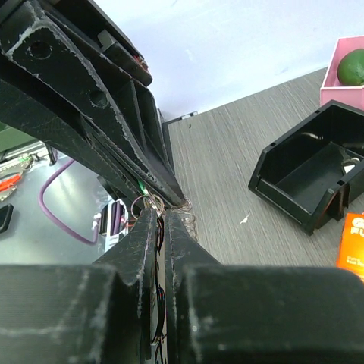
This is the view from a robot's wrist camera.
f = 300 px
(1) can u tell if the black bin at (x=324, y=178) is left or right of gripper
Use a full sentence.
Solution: Aligning the TCP with the black bin at (x=324, y=178) requires a shift to the right.
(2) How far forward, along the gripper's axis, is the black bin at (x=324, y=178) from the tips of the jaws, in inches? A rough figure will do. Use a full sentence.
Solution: In the pointing direction, the distance still to close between the jaws and the black bin at (x=324, y=178) is 8 inches.
